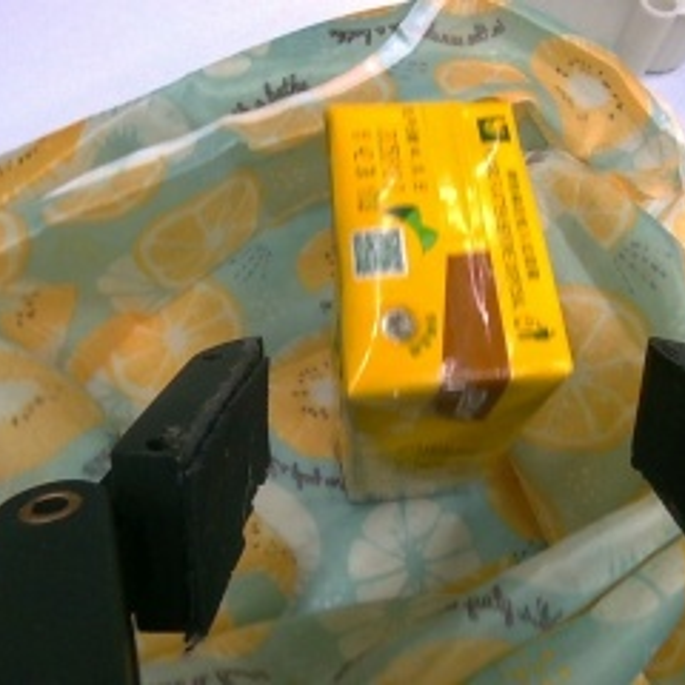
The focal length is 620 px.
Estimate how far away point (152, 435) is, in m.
0.070
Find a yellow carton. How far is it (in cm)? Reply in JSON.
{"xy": [443, 286], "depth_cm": 11.0}
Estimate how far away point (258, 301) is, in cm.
21.9
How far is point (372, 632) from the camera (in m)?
0.178
